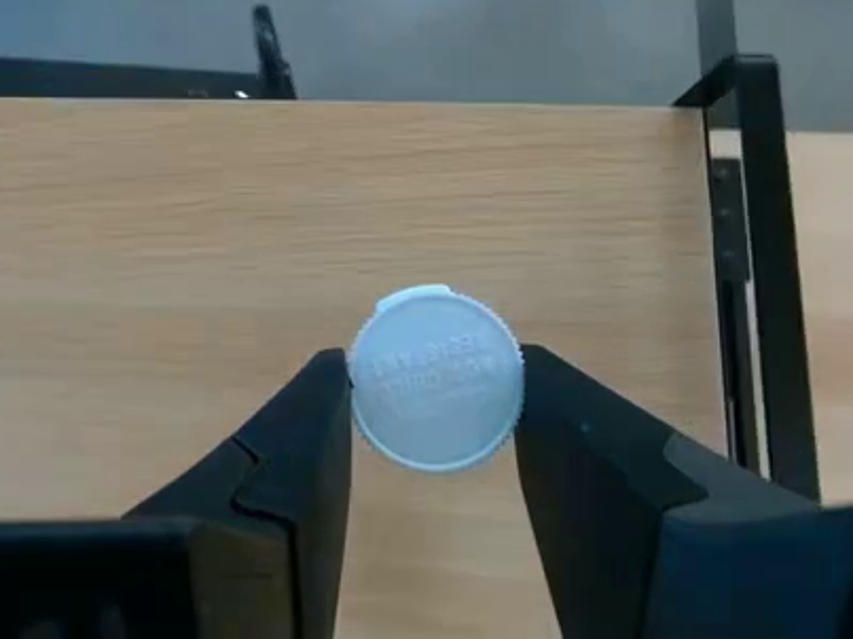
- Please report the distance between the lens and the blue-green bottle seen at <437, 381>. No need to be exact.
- Approximately 4 inches.
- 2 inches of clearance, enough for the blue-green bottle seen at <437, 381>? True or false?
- true
